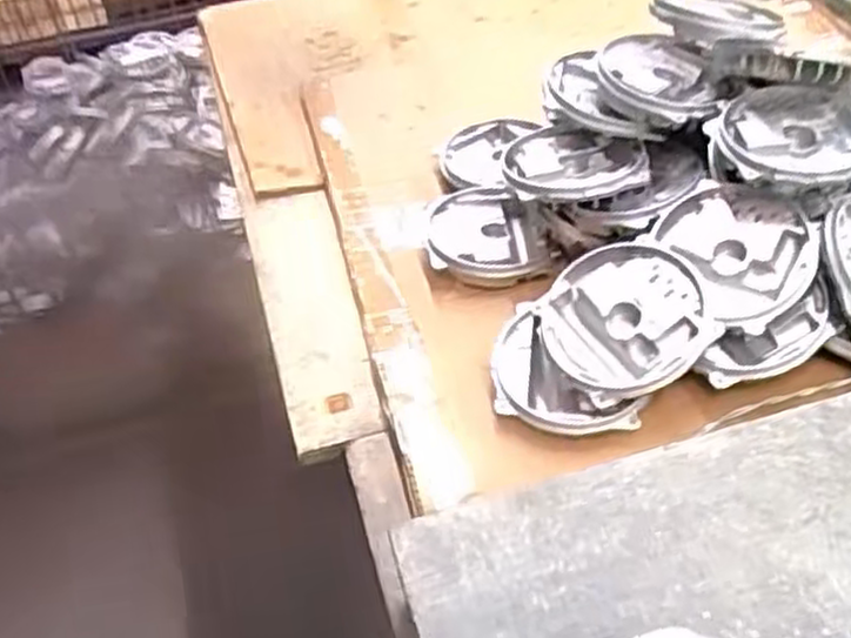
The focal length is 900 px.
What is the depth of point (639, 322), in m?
0.580
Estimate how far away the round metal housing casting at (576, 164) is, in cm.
66.8
